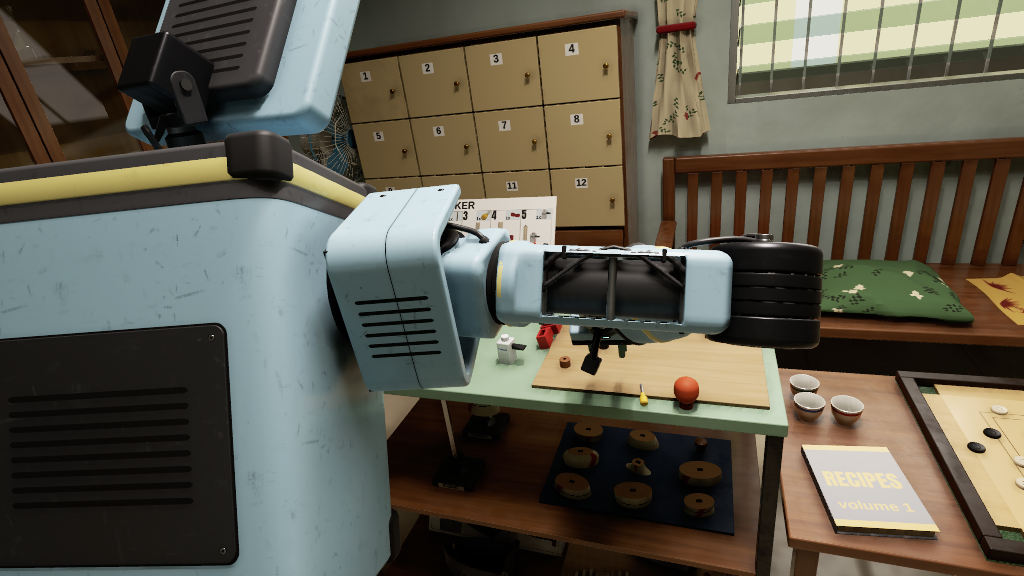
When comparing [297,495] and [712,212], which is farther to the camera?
[712,212]

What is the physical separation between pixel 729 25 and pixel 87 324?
7.551 ft

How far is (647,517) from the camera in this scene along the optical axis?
1.155 m

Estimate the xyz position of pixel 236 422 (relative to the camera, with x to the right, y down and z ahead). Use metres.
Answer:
(-0.228, 0.111, 0.441)

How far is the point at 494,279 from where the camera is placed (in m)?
0.507

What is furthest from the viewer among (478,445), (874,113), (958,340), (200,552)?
(874,113)

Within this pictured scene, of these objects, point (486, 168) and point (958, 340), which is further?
point (486, 168)

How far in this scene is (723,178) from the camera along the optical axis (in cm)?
234.1

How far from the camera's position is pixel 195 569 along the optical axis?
44.2cm

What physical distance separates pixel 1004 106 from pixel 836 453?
166.2cm

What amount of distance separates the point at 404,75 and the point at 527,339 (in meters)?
1.497

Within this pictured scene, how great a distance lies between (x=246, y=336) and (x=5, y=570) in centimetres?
30.3

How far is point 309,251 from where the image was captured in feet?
1.627

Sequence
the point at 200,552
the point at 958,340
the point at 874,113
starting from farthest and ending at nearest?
the point at 874,113
the point at 958,340
the point at 200,552

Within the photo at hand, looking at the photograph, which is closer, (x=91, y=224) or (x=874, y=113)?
(x=91, y=224)

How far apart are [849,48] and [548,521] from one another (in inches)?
186.65

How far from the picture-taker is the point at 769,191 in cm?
222.9

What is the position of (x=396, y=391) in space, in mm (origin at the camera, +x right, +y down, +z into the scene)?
(-241, 216, 1114)

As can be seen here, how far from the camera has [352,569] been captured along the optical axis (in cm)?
53.2

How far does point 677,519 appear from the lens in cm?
114.1

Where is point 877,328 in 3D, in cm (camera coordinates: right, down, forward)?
(122.0, 13.5, 178.2)

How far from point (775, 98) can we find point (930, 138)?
1.906ft

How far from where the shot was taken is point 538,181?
222.4cm
